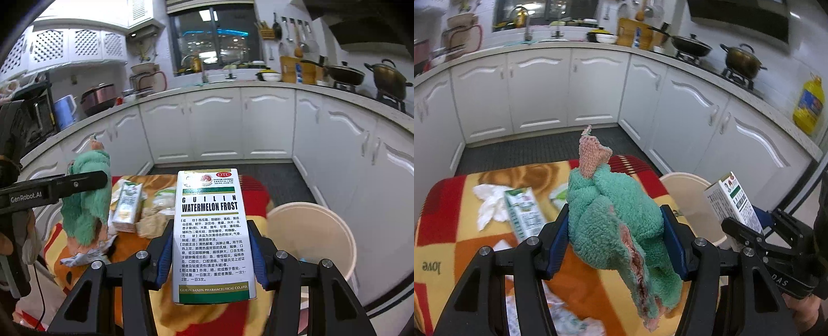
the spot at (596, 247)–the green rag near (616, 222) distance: 1.7 cm.
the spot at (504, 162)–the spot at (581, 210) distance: 123.2 cm.
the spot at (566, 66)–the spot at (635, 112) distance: 62.9 cm.
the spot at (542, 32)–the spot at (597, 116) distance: 99.0 cm.
